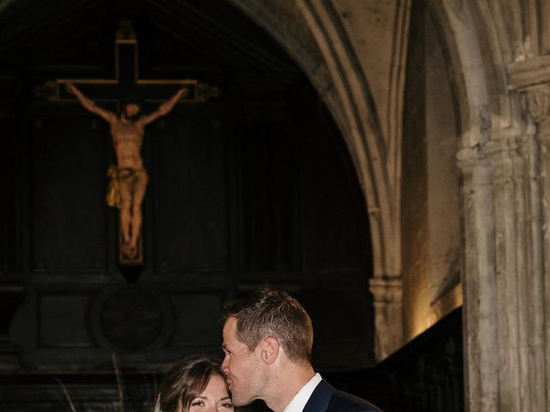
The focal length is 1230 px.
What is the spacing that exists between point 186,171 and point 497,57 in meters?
6.38

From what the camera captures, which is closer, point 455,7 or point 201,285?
point 455,7

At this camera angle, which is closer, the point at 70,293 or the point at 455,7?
the point at 455,7

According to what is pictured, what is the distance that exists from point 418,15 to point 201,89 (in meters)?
2.87

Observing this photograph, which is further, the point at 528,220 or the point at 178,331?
the point at 178,331

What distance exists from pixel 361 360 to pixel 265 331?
10147mm

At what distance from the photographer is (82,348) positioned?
13.0 meters

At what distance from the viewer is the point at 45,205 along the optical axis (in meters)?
13.1

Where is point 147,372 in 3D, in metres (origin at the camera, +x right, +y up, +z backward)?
(-1.27, -1.66, -12.27)

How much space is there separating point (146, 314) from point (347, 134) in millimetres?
2864

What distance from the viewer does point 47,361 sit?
12.9 meters

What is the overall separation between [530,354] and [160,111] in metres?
6.79

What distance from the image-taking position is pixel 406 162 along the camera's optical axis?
12.0 m

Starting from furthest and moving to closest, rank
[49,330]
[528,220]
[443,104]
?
[49,330], [443,104], [528,220]

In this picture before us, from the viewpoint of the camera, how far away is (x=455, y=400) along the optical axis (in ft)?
29.6

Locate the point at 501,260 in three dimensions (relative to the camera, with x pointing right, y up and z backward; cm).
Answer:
(131, -32, -713)

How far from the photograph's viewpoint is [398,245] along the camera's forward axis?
40.8ft

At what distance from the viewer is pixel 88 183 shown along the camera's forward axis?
1309 centimetres

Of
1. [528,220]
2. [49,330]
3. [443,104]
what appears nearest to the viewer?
[528,220]

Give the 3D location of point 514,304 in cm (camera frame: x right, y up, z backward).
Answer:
(136, -56, -699)

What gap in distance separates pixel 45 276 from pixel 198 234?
166cm

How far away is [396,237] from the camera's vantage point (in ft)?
40.8

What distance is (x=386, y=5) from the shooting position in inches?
452
